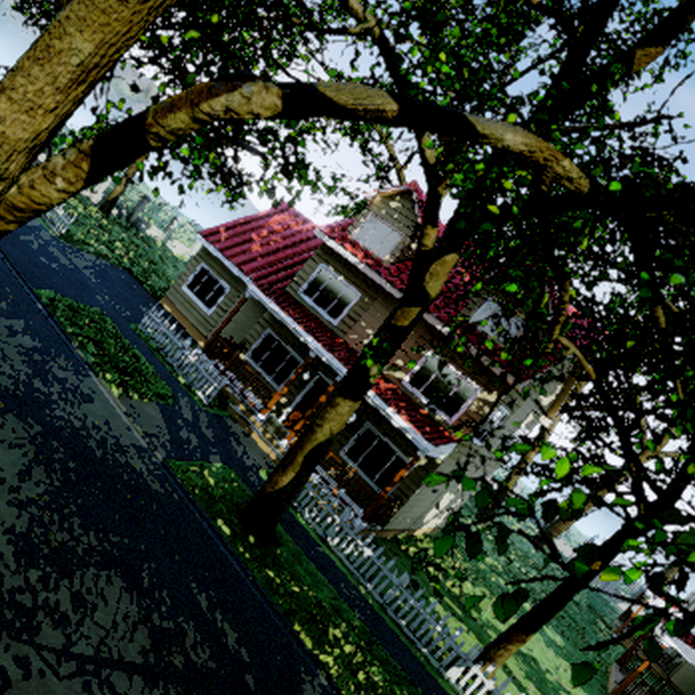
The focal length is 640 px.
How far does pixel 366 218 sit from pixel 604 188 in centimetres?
1659

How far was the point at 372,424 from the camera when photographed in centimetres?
2076

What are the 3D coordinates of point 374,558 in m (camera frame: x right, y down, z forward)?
(0.50, 5.07, 16.19)

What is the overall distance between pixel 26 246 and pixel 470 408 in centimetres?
1467

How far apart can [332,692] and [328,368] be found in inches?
458

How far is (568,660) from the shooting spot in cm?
2565

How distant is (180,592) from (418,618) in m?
7.28

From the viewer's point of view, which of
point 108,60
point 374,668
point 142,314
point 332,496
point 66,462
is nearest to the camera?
point 108,60

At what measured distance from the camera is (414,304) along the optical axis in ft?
46.2

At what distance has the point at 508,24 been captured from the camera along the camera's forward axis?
16212mm

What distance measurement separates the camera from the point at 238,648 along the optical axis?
1009cm

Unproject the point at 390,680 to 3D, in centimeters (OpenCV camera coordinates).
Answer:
(70, 642, 1312)

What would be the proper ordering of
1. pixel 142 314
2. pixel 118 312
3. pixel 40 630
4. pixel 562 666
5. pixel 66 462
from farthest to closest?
pixel 562 666 > pixel 142 314 > pixel 118 312 > pixel 66 462 > pixel 40 630

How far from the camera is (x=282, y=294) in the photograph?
22076 millimetres

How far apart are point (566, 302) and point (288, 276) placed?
18.5 m

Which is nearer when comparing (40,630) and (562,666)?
(40,630)

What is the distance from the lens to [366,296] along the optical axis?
71.6 feet

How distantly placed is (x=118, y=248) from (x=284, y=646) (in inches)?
847

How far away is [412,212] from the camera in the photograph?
2193 cm

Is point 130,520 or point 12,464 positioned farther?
point 130,520

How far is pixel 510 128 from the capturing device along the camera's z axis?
568cm

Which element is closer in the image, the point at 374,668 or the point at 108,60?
the point at 108,60

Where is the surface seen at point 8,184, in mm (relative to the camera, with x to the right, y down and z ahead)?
(-2376, -1147, 4090)
